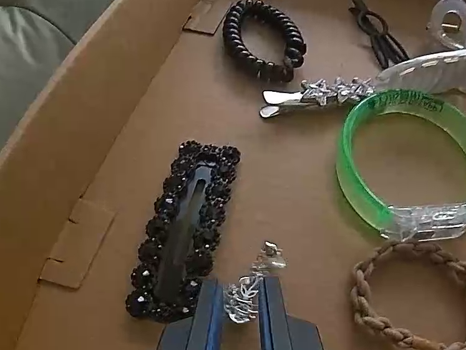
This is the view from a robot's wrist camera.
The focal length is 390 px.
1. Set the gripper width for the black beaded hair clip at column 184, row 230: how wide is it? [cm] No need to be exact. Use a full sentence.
A gripper closing on the black beaded hair clip at column 184, row 230 needs an opening of about 3 cm.
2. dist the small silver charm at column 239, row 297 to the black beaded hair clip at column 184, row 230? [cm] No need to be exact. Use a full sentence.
In the real scene, the small silver charm at column 239, row 297 and the black beaded hair clip at column 184, row 230 are separated by 3 cm, point to point.
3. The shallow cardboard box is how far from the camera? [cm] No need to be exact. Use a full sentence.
The range from the camera to the shallow cardboard box is 15 cm.
